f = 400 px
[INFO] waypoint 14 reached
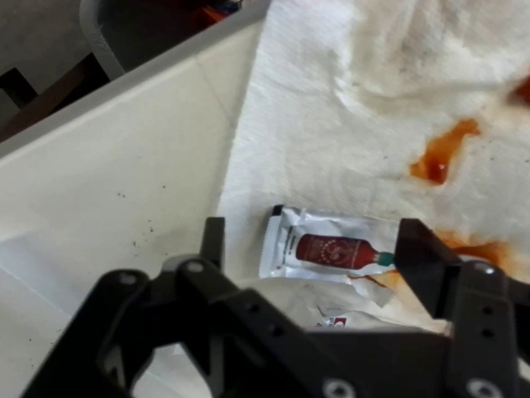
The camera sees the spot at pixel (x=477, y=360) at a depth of 0.078 m.
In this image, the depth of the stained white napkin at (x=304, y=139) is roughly 0.166 m.
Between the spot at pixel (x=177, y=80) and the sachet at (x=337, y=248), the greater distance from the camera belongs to the sachet at (x=337, y=248).
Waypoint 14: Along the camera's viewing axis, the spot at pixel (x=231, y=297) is 0.099 m out.
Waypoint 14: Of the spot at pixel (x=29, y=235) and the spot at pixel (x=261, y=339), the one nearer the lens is the spot at pixel (x=261, y=339).
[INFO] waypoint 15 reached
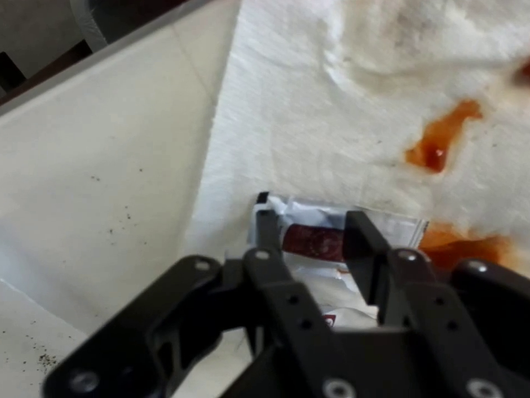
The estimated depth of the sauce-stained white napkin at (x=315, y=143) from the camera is 0.159 m.
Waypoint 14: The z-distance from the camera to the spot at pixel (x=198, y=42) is 0.156 m.
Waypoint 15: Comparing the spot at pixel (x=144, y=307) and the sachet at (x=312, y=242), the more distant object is the sachet at (x=312, y=242).
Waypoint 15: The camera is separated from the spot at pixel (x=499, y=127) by 0.155 m.
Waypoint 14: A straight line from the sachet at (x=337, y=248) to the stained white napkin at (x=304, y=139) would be 0.060 m long.
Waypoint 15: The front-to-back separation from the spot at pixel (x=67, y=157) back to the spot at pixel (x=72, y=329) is 0.060 m.
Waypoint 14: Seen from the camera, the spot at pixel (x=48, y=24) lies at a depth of 0.917 m.
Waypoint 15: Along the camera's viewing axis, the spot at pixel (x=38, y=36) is 0.935 m out.
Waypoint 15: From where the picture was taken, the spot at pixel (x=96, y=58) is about 0.148 m away.
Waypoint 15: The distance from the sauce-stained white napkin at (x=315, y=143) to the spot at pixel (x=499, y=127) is 0.066 m.
